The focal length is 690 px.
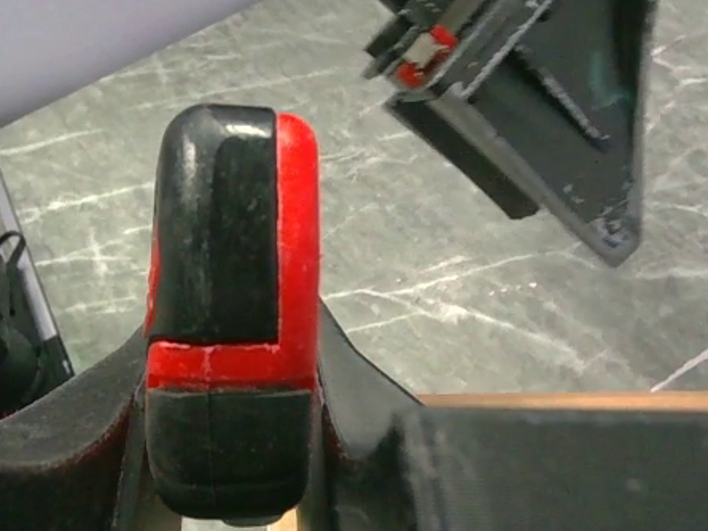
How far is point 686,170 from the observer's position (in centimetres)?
55.5

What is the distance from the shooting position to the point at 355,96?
617 mm

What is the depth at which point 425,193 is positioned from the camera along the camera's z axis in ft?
1.84

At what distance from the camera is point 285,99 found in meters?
0.62

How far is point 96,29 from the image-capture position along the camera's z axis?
638 millimetres

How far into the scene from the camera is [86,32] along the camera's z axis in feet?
2.08

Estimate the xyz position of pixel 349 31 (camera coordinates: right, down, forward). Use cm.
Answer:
(-0.6, -22.7, 66.0)

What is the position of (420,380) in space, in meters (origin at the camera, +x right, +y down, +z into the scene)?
(0.044, 0.078, 0.484)

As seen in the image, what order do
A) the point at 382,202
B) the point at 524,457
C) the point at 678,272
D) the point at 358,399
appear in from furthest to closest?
the point at 382,202
the point at 678,272
the point at 358,399
the point at 524,457

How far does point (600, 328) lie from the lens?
0.49m

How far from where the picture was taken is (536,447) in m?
0.03

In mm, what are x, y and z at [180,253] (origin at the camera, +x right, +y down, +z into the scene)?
(-17, -1, 66)

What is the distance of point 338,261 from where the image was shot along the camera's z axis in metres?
0.53

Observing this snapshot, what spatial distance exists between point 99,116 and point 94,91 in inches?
1.41

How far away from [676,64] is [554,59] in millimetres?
478

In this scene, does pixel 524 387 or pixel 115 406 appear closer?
pixel 115 406

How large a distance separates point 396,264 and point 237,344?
0.47 m

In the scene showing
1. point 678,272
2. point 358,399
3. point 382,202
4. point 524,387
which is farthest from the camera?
point 382,202

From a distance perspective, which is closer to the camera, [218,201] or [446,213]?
[218,201]

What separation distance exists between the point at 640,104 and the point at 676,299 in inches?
13.17

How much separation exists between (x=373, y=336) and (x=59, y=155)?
339 mm

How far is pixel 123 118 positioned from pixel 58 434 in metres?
0.60
